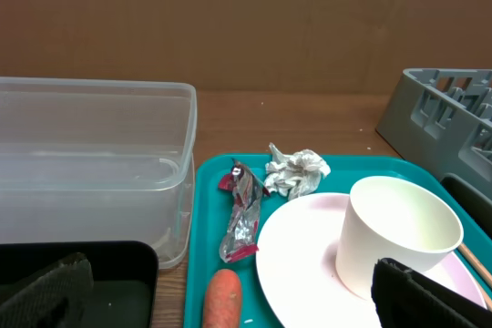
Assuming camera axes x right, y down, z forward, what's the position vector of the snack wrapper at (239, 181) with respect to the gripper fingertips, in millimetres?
(7, -17, 203)
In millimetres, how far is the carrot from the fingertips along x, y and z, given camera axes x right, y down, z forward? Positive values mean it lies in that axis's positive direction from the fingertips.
(-6, 67, 126)
